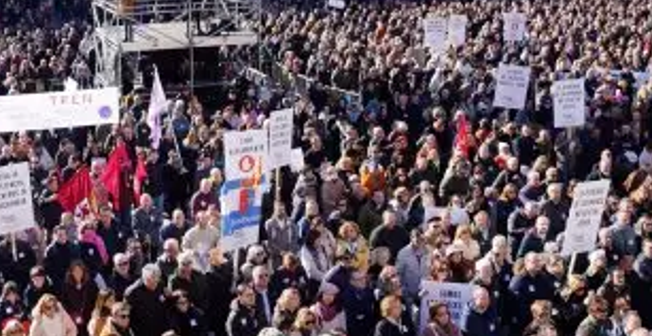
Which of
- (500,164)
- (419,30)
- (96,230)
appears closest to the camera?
(96,230)

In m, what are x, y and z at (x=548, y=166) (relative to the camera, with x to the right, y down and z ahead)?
(2.93, -0.01, 13.61)

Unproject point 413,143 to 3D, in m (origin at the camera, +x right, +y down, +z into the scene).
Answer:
(1.46, -0.41, 17.15)

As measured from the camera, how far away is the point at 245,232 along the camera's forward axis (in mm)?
10591

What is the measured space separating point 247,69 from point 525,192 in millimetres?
10123

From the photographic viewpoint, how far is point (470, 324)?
913 cm

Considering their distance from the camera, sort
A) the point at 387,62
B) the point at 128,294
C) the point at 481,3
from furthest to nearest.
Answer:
the point at 481,3
the point at 387,62
the point at 128,294

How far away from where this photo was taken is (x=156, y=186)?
553 inches

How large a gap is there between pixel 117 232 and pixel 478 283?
4433 millimetres

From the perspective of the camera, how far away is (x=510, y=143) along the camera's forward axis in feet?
49.8

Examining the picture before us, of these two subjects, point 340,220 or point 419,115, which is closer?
point 340,220

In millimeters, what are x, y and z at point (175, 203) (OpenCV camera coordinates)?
(-2242, 522, 14454)

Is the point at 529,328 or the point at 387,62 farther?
the point at 387,62

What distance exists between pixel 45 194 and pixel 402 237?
5.17 meters

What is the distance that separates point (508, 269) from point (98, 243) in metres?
4.43

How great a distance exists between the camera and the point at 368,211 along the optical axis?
12215 millimetres

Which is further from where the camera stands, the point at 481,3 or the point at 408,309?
the point at 481,3

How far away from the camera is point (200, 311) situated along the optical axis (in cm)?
948

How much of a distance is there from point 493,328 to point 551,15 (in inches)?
822

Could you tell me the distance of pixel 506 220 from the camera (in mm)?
12635

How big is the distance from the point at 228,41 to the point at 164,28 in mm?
1856

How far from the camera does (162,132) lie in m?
15.5

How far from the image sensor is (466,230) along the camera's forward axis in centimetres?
1095
